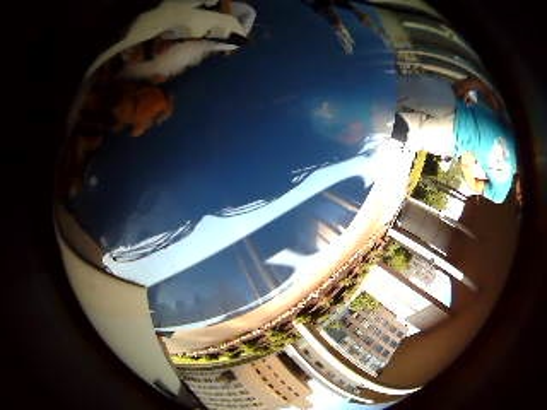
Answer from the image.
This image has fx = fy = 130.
The camera is separated from pixel (x=212, y=81) by 6.1 cm.
Pixel (x=212, y=81) lies at a distance from pixel (x=217, y=89) of about 0.7 cm.
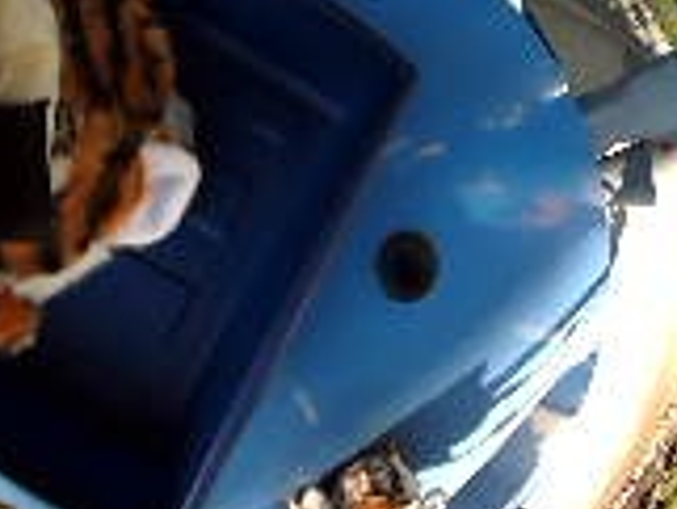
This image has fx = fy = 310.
The camera is separated from pixel (x=94, y=275) by 20.9 cm.
Pixel (x=544, y=14) lies at a distance from pixel (x=477, y=490) of about 241.1 cm.
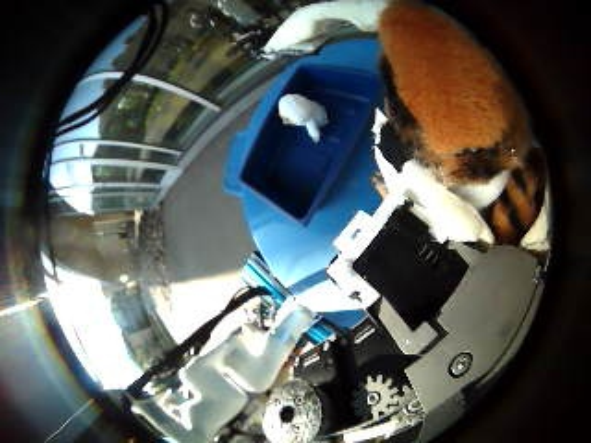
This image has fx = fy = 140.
The camera is separated from pixel (x=198, y=250) by 198.8 cm.
Pixel (x=209, y=163) lies at a distance from pixel (x=335, y=174) of about 208.0 cm.
